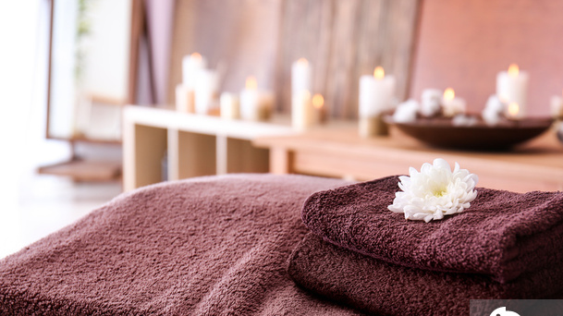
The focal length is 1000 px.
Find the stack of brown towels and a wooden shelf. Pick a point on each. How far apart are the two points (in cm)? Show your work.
Stack of brown towels: pixel (458, 251), depth ≈ 108.1 cm
Wooden shelf: pixel (191, 144), depth ≈ 298.8 cm
Offset across the image ≈ 57.6 cm
Depth offset = 298.8 − 108.1 = 190.7 cm
Total distance = √(offset across the image² + depth offset²) = √(57.6² + 190.7²) = 199.2 cm
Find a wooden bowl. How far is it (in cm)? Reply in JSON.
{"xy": [472, 133], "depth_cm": 190.1}
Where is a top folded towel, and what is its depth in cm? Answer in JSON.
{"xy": [471, 231], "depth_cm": 109.6}
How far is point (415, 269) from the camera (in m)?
1.14
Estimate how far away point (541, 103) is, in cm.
251.2
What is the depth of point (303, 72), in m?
2.82
